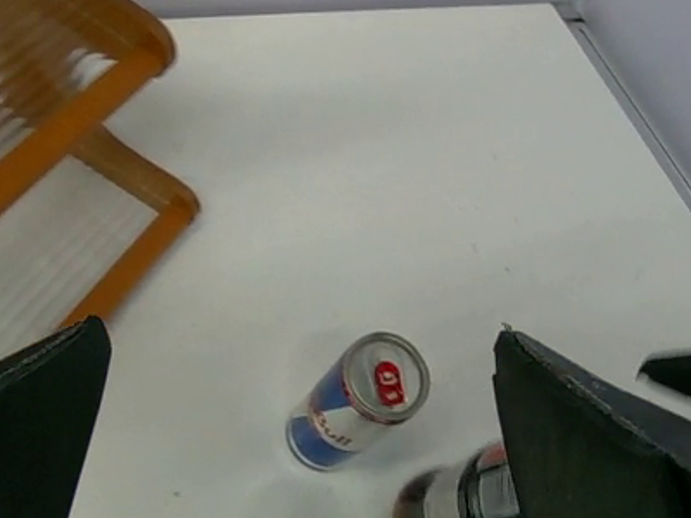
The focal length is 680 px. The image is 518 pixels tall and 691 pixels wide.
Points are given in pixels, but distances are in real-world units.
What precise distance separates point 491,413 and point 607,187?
0.31 meters

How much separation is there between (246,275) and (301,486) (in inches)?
6.49

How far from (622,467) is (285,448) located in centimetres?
41.0

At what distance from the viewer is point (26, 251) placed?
480 millimetres

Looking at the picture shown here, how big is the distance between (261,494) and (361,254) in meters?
0.21

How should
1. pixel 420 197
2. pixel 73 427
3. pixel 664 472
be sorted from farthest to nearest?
pixel 420 197, pixel 73 427, pixel 664 472

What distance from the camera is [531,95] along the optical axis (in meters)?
0.75

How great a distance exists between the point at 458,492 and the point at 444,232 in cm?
31.7

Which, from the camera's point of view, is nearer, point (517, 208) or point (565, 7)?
point (517, 208)

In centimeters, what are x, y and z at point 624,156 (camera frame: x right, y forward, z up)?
(30.7, 75.0, 11.3)

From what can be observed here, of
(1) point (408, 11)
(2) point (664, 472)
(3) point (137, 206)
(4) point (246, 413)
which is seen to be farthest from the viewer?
(1) point (408, 11)

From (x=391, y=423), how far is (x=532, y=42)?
0.58 metres

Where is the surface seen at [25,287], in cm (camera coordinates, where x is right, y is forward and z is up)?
(-22.5, 46.7, -2.0)

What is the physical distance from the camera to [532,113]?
2.414ft

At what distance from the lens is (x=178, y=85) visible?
599mm

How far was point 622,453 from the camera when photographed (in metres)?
0.09

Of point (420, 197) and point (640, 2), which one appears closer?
point (420, 197)

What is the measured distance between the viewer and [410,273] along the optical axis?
1.905ft

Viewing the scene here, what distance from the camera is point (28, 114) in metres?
0.52

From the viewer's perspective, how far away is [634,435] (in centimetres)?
8.9

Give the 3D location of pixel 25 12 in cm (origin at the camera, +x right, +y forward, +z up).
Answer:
(-20.7, 42.9, 15.9)

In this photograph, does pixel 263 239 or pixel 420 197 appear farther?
pixel 420 197

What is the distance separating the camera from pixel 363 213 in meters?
0.60
